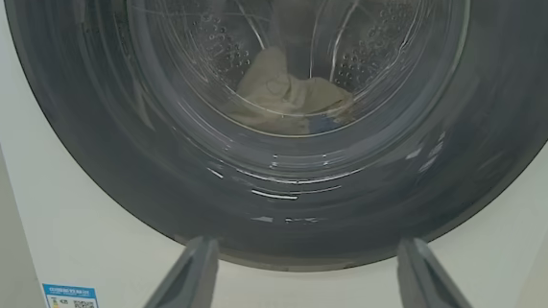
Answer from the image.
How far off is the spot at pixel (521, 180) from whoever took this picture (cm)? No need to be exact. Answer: 46 cm
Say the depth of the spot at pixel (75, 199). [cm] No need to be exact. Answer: 51 cm
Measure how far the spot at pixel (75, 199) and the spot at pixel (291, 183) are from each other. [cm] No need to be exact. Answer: 23 cm
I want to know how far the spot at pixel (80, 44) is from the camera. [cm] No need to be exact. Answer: 42 cm
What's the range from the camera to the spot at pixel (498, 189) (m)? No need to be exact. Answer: 0.42 m
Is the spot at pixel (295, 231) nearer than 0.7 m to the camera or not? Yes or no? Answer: yes
